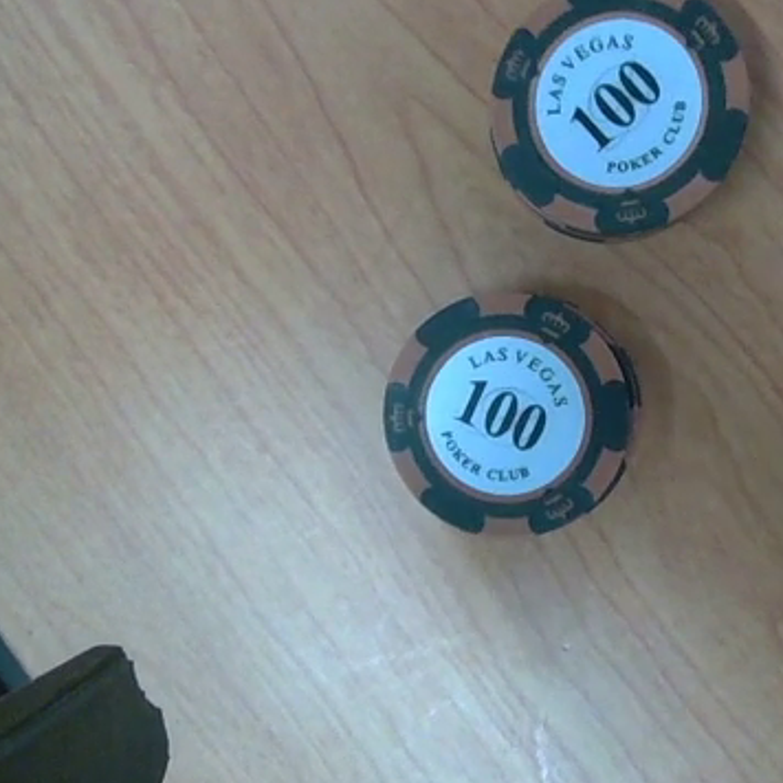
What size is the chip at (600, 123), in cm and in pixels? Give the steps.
Physical span: about 4.1 cm
Opposite edges: (525, 200), (716, 8)
Span in pixels = sqrt((716 - 525)^2 + (200 - 8)^2) = 271 px
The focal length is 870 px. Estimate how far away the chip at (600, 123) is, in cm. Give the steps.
Depth = focal length * physical span / span in pixels = 870 * 4.1 / 271 = 13.2 cm
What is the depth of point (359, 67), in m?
0.151
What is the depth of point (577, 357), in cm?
13.6
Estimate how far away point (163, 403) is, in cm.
16.1
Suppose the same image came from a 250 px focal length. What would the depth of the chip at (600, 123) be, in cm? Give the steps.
Depth = focal length * physical span / span in pixels = 250 * 4.1 / 271 = 3.8 cm
